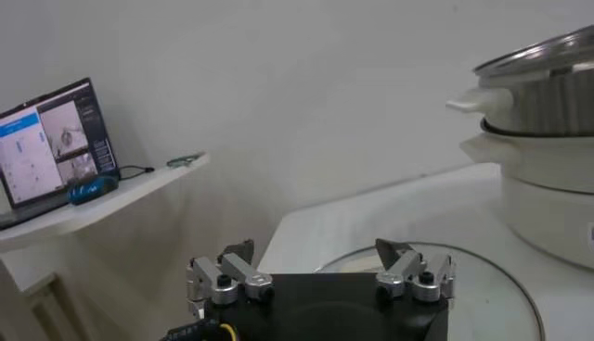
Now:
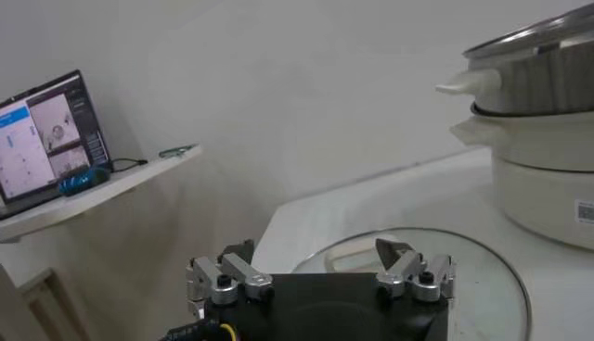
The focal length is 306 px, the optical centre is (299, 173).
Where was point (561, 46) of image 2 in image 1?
[574, 70]
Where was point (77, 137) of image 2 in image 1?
[85, 144]
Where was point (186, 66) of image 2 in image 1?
[194, 75]
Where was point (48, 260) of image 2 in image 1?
[53, 265]
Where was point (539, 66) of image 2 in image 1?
[552, 88]
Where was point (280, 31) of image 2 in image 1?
[288, 42]
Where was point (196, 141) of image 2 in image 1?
[202, 149]
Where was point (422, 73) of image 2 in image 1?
[430, 85]
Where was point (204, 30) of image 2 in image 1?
[213, 39]
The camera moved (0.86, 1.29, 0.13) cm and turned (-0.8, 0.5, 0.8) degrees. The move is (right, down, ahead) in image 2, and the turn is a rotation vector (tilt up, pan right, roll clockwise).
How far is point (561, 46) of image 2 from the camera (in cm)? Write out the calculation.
Match in image 1: (574, 70)
Lens distortion: small
Corrected for the turn = (574, 70) rotated by (0.8, -0.5, -0.8) degrees = (569, 62)
Disparity in y = 62 − 46 = 16 px
Pixels from centre = 62 − 173 = -111 px
Depth = (focal length × move down − pixels from centre × move ahead) ÷ disparity = (306 × 1.29 − (-111) × 0.13) ÷ 16 = (394.74 − (-14.43)) ÷ 16 = 409.17 ÷ 16 = 25.6 cm
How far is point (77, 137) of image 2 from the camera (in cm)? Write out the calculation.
Match in image 1: (85, 144)
Lens distortion: small
Corrected for the turn = (85, 144) rotated by (0.8, -0.5, -0.8) degrees = (80, 143)
Disparity in y = 143 − 137 = 6 px, too small to triangulate
Estimated depth ≈ 74.4 cm
